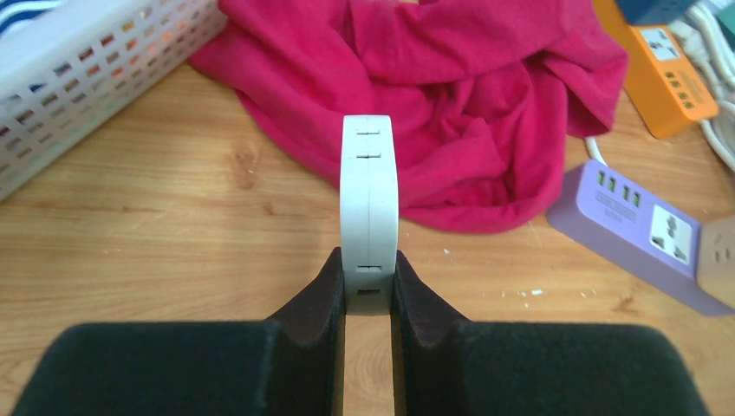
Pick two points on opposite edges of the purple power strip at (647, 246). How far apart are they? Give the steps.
True size ≈ 5.7 cm
Opposite edges: (632, 273), (672, 205)
Apparent size = sqrt((672 - 632)^2 + (273 - 205)^2) = 79 px
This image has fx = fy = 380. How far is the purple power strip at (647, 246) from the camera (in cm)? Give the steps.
Distance from the camera = focal length * true size / apparent size = 380 * 5.7 / 79 = 27.4 cm
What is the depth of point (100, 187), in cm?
20.4
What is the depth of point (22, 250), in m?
0.185
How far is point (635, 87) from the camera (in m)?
0.340
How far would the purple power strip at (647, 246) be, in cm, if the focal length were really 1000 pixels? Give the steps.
Distance from the camera = focal length * true size / apparent size = 1000 * 5.7 / 79 = 72.2 cm
